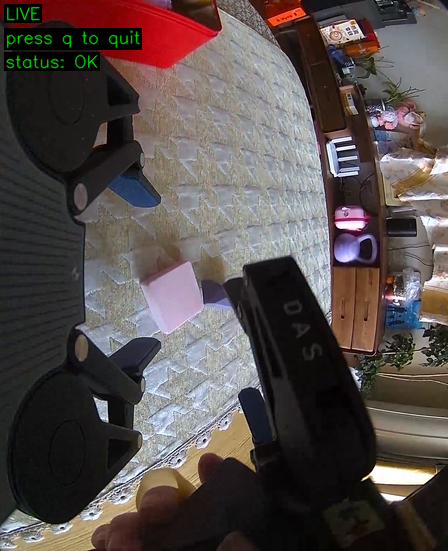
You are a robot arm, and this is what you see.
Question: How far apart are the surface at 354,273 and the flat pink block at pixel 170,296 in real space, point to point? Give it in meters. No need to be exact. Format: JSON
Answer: {"value_m": 1.42}

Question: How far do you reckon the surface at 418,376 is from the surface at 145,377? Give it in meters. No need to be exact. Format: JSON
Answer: {"value_m": 1.71}

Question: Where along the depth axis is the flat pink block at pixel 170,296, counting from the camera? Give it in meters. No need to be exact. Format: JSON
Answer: {"value_m": 0.18}

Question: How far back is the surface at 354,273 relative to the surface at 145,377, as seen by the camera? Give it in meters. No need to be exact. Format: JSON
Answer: {"value_m": 1.16}

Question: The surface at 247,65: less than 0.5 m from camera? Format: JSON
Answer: {"value": true}

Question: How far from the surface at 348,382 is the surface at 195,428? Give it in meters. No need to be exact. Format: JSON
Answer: {"value_m": 0.21}

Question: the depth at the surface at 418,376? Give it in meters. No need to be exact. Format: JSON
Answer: {"value_m": 1.14}

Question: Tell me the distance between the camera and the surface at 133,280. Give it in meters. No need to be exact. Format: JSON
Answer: {"value_m": 0.17}

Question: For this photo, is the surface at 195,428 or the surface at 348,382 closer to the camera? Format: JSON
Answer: {"value": "surface at 348,382"}

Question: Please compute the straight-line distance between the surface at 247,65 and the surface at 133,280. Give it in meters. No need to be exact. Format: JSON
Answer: {"value_m": 0.32}

